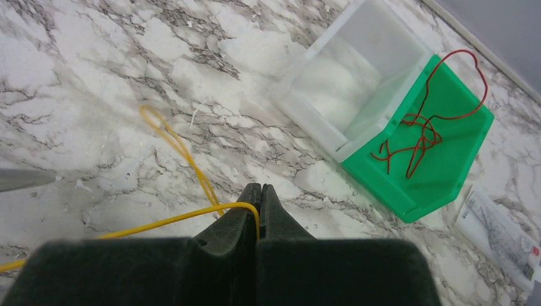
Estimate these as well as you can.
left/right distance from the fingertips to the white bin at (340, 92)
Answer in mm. 103 mm right.
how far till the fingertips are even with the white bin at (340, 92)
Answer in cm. ~23.7 cm.
